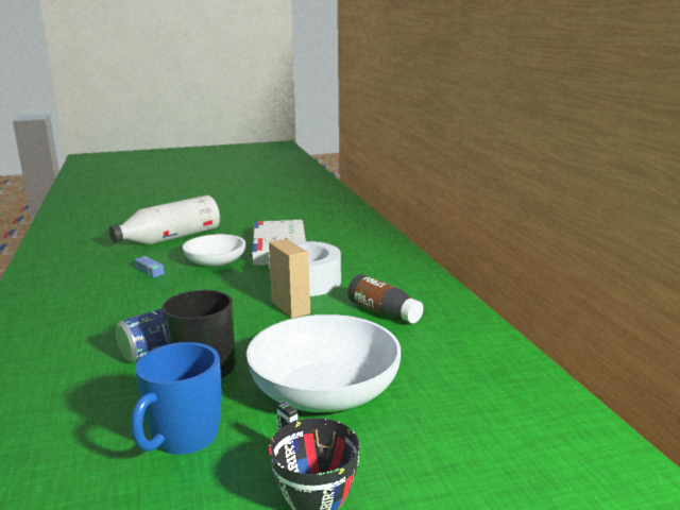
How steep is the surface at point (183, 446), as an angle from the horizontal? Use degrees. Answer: 78
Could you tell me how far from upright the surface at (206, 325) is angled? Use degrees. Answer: 1
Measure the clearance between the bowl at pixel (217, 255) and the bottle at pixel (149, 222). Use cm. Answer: 8
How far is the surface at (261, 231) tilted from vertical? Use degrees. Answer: 90
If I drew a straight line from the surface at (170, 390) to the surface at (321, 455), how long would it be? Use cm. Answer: 15
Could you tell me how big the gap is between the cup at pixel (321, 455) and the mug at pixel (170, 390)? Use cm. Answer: 9
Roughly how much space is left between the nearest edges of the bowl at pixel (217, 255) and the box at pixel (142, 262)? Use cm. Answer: 4
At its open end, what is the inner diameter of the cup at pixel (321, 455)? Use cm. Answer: 7
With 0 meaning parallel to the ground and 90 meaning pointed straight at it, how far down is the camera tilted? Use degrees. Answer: 21
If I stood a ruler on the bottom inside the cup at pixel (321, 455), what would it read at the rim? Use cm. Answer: 5
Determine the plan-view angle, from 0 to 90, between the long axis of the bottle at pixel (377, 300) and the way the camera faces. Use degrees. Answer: 42
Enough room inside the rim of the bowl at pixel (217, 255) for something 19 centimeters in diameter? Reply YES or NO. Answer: NO
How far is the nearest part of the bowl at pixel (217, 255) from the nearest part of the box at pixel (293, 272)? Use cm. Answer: 15
